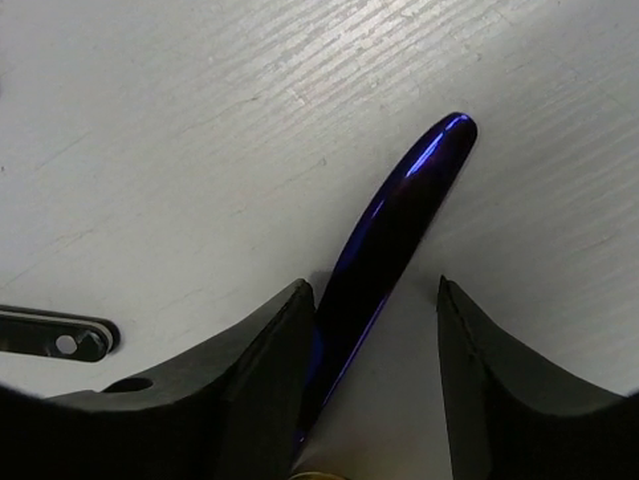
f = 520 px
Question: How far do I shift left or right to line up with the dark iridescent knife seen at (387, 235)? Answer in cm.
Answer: Something like 0.3 cm to the right.

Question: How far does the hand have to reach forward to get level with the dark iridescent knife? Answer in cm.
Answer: Around 0.8 cm to go.

